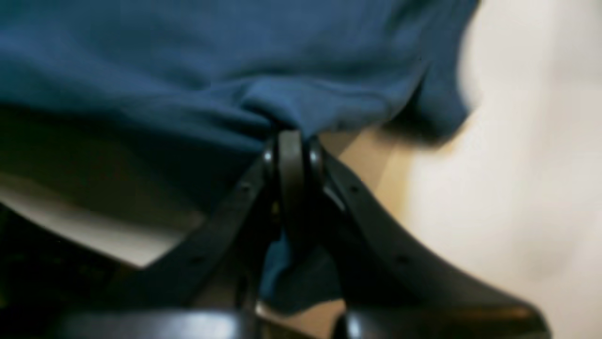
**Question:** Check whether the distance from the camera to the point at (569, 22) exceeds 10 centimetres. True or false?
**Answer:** True.

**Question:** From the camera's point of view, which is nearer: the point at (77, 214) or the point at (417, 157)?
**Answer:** The point at (77, 214).

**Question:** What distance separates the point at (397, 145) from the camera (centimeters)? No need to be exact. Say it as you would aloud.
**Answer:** Twenty-one centimetres.

